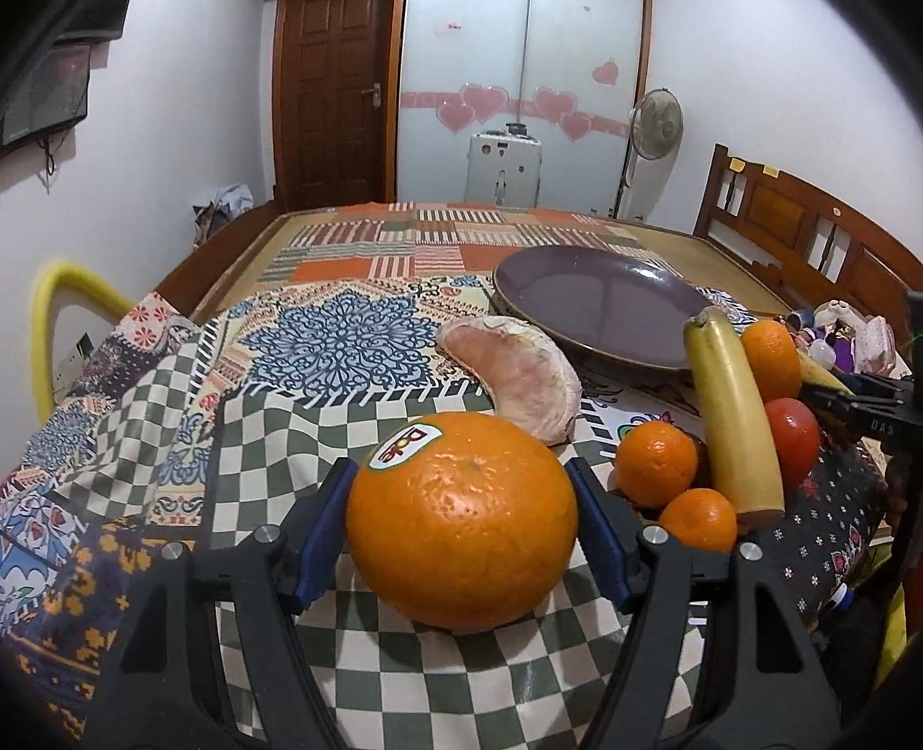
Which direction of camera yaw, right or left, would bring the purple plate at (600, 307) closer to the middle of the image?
right
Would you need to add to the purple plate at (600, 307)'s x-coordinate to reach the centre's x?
no
